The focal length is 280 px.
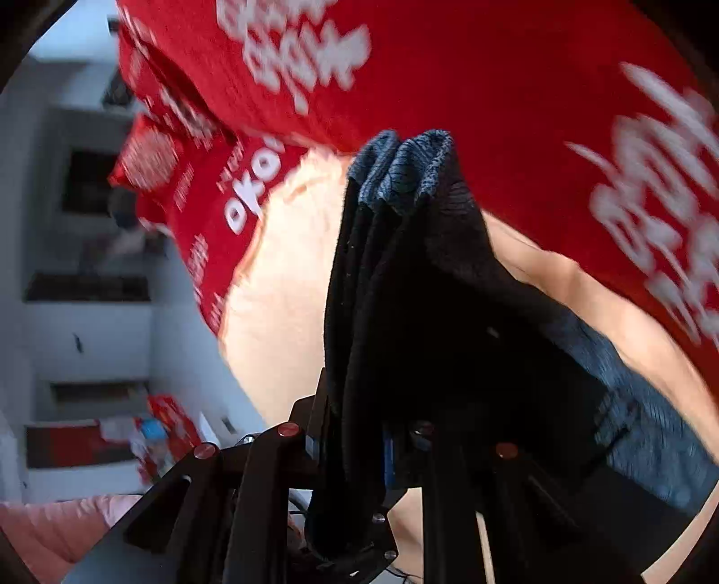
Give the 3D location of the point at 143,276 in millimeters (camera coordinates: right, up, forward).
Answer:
(-2707, 389, 2813)

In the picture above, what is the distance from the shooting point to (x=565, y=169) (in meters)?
0.15

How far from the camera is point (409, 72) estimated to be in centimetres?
16.2

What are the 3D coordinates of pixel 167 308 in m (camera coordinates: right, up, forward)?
(-1.987, -0.030, 2.495)

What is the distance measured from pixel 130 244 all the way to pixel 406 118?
351.8 cm

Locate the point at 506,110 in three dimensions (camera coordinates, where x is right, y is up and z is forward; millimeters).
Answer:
(118, 150, 147)

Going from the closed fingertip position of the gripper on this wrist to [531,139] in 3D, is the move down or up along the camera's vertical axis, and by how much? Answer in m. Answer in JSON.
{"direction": "up", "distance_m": 0.171}

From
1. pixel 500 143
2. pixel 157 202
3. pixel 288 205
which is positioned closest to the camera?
pixel 500 143

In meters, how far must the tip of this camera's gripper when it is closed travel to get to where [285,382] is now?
0.34

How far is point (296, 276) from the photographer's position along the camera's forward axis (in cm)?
42.0

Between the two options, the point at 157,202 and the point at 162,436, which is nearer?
the point at 157,202

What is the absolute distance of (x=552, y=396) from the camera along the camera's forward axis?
158 millimetres

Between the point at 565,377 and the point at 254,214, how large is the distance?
56.7 cm

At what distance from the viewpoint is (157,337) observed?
273.9cm

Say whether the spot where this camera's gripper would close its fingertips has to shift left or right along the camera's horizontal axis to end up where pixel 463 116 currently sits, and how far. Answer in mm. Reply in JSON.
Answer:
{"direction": "right", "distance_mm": 96}

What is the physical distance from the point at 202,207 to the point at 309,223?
53.8 centimetres

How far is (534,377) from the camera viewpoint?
0.17 meters

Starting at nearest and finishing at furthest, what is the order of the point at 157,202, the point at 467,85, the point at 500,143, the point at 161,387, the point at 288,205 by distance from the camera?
the point at 467,85 < the point at 500,143 < the point at 288,205 < the point at 157,202 < the point at 161,387

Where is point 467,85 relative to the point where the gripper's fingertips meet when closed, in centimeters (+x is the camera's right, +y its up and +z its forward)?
(8.6, 20.4, 1.6)

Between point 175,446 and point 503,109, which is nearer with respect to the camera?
point 503,109

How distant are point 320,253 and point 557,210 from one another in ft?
1.02

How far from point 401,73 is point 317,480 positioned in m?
0.27

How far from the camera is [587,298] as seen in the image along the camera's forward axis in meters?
0.19

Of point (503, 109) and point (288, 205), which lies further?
point (288, 205)

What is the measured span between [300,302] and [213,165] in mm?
644

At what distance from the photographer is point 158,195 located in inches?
40.51

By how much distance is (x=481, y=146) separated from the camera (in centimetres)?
20.9
